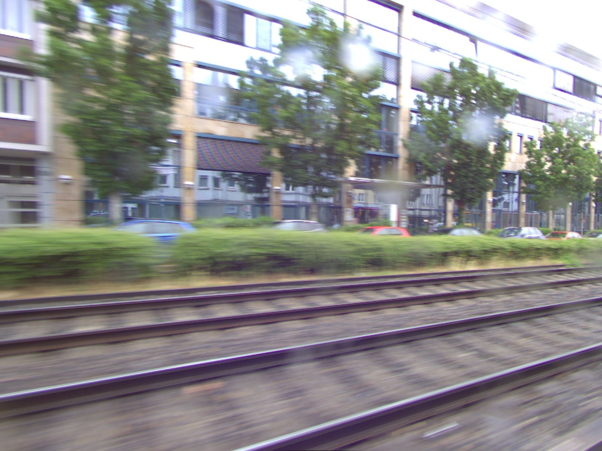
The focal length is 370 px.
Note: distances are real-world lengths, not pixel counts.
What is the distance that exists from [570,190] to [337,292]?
28.7m

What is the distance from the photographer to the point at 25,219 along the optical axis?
17.8 m

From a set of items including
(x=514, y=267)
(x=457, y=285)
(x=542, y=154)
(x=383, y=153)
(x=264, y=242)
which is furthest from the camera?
(x=542, y=154)

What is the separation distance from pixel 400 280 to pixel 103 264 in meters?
6.36

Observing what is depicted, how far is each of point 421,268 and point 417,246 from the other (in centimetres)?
63

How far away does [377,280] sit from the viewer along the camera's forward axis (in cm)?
918

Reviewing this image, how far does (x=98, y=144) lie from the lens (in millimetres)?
13391

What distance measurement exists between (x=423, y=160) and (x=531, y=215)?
18920 millimetres

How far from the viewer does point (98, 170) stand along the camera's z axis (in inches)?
550

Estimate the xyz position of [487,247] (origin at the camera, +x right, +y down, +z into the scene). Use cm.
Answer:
(650, 74, 1259)

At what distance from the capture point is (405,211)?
85.3 feet

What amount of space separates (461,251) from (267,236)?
6858 millimetres

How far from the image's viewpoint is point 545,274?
37.3 feet

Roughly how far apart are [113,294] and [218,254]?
221 cm

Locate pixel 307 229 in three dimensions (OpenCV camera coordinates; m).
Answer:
(0.19, 0.10, 10.06)

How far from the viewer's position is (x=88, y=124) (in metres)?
13.1

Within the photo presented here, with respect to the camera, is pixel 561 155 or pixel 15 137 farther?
pixel 561 155

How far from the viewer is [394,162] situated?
84.6 ft

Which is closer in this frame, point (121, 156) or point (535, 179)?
point (121, 156)

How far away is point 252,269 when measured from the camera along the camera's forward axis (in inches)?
346

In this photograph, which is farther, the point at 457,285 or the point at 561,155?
the point at 561,155

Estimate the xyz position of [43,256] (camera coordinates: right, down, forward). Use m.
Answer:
(-4.55, 0.53, 6.82)

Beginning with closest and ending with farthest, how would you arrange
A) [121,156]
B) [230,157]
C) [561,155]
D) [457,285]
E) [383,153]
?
[457,285] → [121,156] → [230,157] → [383,153] → [561,155]
